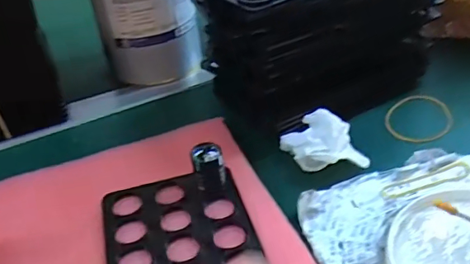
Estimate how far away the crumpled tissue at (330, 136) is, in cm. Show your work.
Edge pixels: (280, 137), (370, 164)
Physical size ≈ 7.6 cm
Size in the image = √((370 − 280)² + (164 − 137)²) = 94 px
Focal length ≈ 470 px
Depth = focal length × physical size ÷ size in the image = 470 × 7.6 ÷ 94 = 38.0 cm
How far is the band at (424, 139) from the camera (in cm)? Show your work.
Edge pixels: (384, 118), (453, 118)
Physical size ≈ 6.2 cm
Size in the image = 453 − 384 = 69 px
Depth = focal length × physical size ÷ size in the image = 470 × 6.2 ÷ 69 = 42.2 cm
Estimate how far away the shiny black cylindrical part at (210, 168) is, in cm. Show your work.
Edge pixels: (204, 142), (216, 193)
Physical size ≈ 3.9 cm
Size in the image = √((216 − 204)² + (193 − 142)²) = 52 px
Depth = focal length × physical size ÷ size in the image = 470 × 3.9 ÷ 52 = 35.2 cm
